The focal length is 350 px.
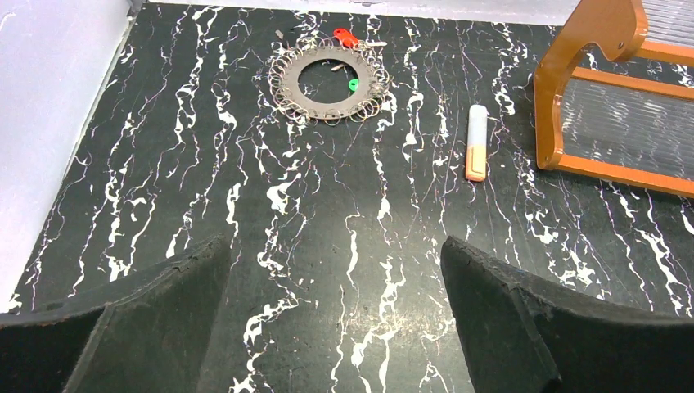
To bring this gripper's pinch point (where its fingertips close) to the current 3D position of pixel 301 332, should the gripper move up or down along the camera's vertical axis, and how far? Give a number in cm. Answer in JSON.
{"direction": "down", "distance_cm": 11.3}

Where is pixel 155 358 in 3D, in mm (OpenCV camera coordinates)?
(-48, 40, 90)

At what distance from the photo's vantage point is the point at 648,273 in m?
0.392

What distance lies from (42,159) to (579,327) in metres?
0.523

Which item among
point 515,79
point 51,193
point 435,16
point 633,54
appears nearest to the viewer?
point 633,54

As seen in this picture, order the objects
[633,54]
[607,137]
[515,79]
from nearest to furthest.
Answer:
1. [633,54]
2. [607,137]
3. [515,79]

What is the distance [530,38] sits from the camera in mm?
570

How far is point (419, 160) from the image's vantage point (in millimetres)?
450

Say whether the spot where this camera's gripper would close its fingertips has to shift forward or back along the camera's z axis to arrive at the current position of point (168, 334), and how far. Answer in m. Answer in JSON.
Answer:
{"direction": "back", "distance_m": 0.053}

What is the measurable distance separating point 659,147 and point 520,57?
226mm

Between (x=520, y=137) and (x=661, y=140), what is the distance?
0.198 metres

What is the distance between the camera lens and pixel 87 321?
6.6cm

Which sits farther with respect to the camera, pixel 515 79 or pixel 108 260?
pixel 515 79

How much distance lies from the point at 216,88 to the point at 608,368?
51.8 centimetres

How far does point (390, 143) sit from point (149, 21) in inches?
16.94

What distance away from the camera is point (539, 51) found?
0.556 metres

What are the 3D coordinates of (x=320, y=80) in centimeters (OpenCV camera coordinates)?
(-2.9, -17.1, 50.7)

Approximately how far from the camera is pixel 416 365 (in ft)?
1.116

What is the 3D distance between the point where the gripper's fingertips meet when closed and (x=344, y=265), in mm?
240

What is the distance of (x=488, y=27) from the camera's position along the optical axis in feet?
1.898

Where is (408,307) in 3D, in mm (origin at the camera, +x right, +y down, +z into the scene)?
(70, 111, 365)

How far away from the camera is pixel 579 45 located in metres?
0.409

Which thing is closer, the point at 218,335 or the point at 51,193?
the point at 218,335

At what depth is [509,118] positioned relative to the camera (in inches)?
19.25

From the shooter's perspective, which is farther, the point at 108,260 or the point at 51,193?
the point at 51,193

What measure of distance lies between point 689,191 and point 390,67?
40.4 centimetres

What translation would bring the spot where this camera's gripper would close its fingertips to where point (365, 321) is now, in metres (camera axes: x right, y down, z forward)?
(0.027, 0.105, 0.208)
